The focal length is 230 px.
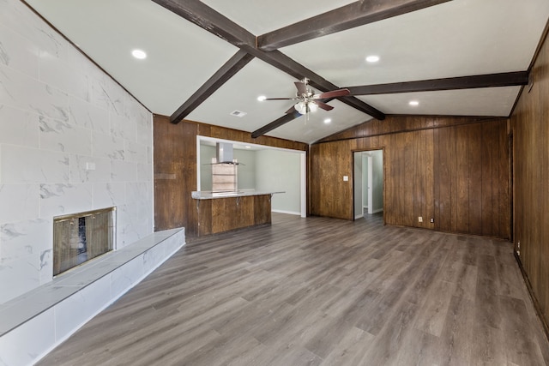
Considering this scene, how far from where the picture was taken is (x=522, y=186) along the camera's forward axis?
318cm

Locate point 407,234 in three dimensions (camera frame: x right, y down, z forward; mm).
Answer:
(3011, 1169, 5297)

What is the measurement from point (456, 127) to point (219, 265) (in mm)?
5803

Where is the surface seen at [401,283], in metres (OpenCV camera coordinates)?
(1.56, 1.24, 2.88)

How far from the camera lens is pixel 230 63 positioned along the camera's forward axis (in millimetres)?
3123

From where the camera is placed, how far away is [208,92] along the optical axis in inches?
147

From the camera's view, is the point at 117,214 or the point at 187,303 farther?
the point at 117,214

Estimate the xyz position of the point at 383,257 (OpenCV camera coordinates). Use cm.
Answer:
(177, 122, 380)

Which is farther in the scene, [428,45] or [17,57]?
[428,45]

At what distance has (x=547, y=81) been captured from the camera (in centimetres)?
209

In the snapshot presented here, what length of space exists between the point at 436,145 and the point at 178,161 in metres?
5.91

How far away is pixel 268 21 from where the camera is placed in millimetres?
2455

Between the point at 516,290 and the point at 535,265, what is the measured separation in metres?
0.46

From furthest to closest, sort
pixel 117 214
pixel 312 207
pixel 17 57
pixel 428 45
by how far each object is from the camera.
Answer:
pixel 312 207 → pixel 117 214 → pixel 428 45 → pixel 17 57

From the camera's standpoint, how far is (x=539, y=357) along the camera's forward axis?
1695 millimetres

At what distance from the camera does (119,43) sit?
262cm

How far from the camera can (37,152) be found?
217 centimetres

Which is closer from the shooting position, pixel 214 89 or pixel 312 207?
pixel 214 89

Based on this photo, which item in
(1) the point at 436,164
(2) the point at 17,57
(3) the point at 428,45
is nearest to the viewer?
(2) the point at 17,57

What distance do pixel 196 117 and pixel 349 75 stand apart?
310 centimetres

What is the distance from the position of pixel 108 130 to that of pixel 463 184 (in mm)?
6836

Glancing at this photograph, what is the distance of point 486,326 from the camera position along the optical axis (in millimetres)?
2053

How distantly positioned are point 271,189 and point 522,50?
760 cm
